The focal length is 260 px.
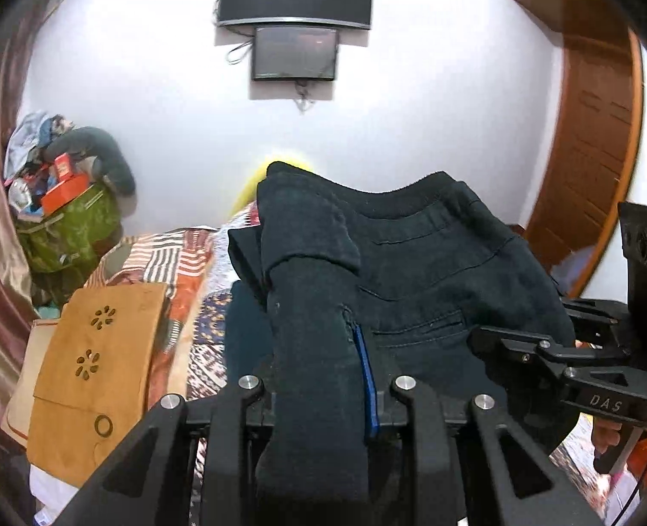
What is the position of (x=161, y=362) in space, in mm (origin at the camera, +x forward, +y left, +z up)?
(432, 329, -199)

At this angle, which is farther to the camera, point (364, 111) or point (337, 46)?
point (364, 111)

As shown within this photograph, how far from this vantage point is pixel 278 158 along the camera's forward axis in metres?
1.25

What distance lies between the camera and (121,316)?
449mm

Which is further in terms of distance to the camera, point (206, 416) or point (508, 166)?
point (508, 166)

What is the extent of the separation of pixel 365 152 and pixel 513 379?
1.40m

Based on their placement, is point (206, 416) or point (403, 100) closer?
point (206, 416)

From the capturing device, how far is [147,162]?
1060 millimetres

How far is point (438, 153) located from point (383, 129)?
412 millimetres

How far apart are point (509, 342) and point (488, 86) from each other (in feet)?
6.03

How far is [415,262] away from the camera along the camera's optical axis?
178 millimetres

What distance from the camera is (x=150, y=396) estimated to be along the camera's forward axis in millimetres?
354

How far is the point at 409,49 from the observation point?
3.257 ft

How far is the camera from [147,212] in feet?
3.98

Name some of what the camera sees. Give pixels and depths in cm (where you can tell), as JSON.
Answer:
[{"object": "wall screen", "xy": [294, 50], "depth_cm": 88.5}, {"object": "wooden door", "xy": [591, 140]}, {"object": "tan perforated board", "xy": [96, 367]}]

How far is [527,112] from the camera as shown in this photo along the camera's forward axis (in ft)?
4.24

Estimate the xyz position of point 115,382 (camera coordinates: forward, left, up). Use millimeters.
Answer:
(328, 379, -214)

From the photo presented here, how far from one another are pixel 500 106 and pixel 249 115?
160.6 cm
